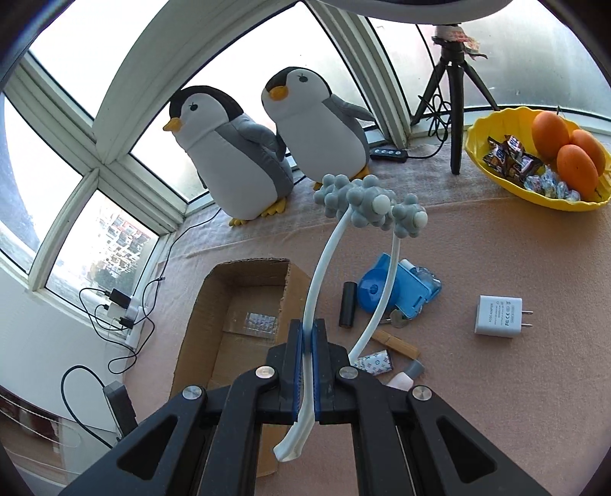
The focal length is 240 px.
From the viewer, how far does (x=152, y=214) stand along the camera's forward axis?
25.48 inches

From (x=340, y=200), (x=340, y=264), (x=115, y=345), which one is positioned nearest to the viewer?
(x=340, y=200)

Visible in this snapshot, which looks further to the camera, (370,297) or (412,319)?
(370,297)

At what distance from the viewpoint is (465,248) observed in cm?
22.5

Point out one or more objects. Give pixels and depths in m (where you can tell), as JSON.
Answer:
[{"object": "cardboard box", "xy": [214, 328], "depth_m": 0.343}, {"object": "knobbed massager", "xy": [367, 206]}]

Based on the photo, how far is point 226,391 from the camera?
0.07 m

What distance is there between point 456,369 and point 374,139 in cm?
39.4

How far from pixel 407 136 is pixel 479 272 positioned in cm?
28.1

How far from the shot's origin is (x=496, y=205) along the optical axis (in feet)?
0.72

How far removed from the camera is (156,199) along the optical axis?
2.063ft

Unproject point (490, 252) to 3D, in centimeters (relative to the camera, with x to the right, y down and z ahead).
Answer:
(20.5, -1.4, 20.5)

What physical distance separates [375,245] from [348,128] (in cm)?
17.8

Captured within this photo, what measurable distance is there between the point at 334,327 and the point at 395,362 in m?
0.08

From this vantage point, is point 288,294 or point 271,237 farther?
point 271,237

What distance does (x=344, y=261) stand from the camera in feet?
1.01

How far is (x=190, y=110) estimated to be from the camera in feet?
0.97

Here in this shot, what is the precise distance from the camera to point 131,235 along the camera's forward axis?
626mm

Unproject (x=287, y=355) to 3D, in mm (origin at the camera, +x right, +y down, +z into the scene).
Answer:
(-8, 36, 90)
